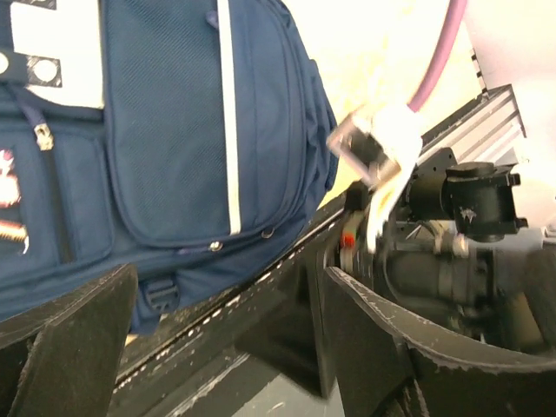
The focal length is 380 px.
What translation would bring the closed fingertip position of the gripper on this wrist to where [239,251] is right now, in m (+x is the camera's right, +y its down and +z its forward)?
(-0.020, 0.018, 0.225)

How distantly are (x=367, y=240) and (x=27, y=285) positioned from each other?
255 millimetres

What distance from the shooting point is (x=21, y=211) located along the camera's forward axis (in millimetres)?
266

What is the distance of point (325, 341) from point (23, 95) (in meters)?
0.273

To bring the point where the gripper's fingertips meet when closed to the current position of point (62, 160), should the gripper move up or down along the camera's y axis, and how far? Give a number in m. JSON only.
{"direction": "up", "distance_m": 0.063}

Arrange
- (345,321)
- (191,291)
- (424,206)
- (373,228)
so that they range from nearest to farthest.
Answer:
(345,321)
(373,228)
(191,291)
(424,206)

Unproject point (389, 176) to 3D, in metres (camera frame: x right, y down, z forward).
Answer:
(0.058, -0.017, 0.203)

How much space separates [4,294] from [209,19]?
0.280 metres

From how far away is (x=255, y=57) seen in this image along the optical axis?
34.6 centimetres

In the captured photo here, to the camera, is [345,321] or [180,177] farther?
[180,177]

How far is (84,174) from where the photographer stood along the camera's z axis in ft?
0.944

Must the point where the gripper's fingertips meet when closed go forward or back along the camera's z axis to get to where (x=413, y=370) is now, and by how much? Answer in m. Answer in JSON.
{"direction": "back", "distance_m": 0.076}

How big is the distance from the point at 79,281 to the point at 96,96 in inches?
6.02

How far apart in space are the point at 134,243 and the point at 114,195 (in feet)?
0.148

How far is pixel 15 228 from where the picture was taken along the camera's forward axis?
264 millimetres

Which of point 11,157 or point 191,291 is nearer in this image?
point 11,157

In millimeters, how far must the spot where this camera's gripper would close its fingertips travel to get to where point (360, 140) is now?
103

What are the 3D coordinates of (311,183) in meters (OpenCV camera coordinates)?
(0.034, -0.026, 0.401)

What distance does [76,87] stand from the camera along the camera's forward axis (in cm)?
28.5

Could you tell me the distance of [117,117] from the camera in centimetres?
30.2

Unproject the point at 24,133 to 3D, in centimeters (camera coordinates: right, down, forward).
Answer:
(-19.0, -5.6, 26.4)

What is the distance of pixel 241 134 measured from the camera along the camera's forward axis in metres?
0.345

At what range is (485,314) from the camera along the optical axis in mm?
210

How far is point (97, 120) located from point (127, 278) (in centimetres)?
21.8

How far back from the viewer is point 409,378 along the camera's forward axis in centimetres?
7.3

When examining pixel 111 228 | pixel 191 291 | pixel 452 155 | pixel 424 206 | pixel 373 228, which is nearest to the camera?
pixel 373 228

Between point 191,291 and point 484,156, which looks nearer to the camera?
point 191,291
